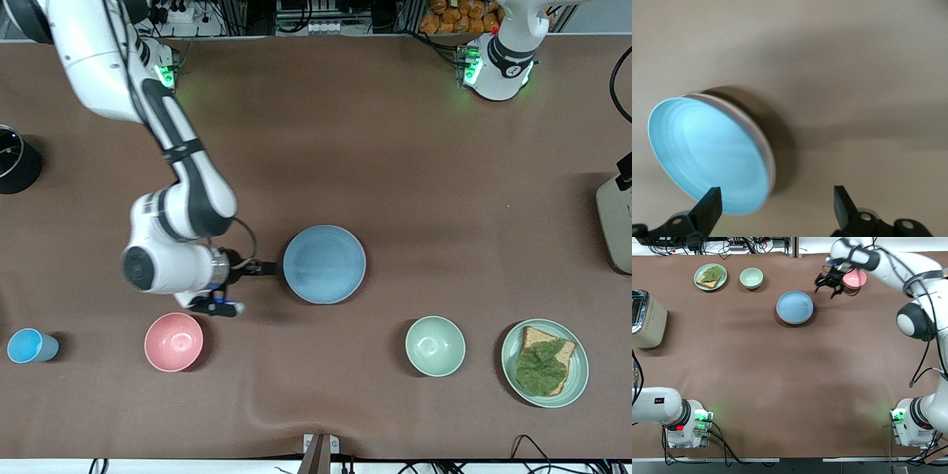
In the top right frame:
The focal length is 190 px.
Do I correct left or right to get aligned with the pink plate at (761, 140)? Left!
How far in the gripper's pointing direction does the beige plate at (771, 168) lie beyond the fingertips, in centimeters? 8.1 cm from the fingertips.
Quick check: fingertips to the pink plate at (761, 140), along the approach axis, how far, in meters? About 0.073 m along the axis.
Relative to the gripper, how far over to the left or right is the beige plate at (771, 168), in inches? Roughly 0.5 in to the left for the beige plate at (771, 168).
